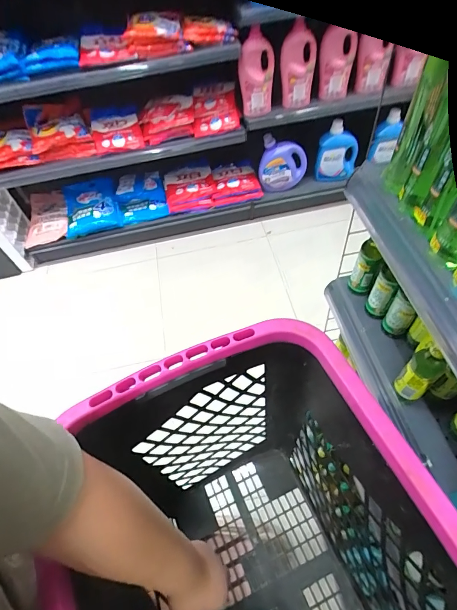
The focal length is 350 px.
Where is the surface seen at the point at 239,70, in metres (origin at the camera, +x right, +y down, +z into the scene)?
(0.047, -0.980, 1.473)

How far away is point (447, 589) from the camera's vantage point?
34.0 cm

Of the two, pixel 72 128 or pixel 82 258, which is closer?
pixel 72 128

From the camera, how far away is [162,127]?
152.1 centimetres

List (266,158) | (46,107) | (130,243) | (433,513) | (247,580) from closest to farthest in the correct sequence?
(433,513) → (247,580) → (46,107) → (266,158) → (130,243)

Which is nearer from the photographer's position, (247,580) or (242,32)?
(247,580)

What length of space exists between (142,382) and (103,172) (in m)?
1.367

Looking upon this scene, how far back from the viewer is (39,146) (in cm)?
139.3

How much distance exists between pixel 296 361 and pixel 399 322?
7.14 inches

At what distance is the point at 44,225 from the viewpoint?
5.546 ft

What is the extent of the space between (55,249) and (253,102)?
1168 millimetres

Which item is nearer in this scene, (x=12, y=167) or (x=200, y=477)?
(x=200, y=477)

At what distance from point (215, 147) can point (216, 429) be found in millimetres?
1416

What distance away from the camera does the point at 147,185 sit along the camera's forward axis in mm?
1881

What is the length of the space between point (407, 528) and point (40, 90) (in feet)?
5.092

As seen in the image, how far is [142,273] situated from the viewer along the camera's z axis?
187.1 centimetres

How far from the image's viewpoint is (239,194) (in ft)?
5.877

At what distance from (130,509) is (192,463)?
360 millimetres

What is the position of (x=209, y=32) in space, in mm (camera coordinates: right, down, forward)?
(-78, -1119, 1447)

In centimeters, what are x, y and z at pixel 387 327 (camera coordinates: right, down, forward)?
(26.0, 3.6, 57.6)

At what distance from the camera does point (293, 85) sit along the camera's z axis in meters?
1.529

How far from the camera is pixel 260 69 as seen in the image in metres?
1.551

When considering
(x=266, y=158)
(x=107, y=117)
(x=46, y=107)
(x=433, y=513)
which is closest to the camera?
(x=433, y=513)
